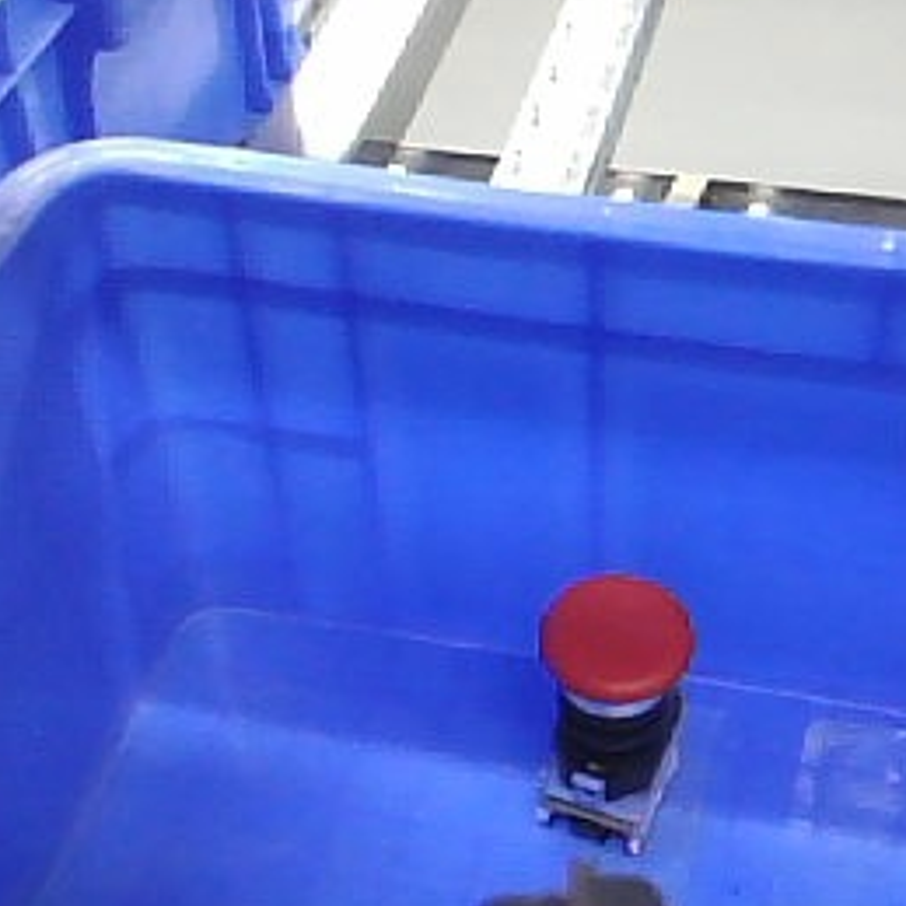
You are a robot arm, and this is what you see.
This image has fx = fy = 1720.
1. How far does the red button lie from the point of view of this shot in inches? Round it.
17
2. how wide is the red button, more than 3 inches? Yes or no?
No
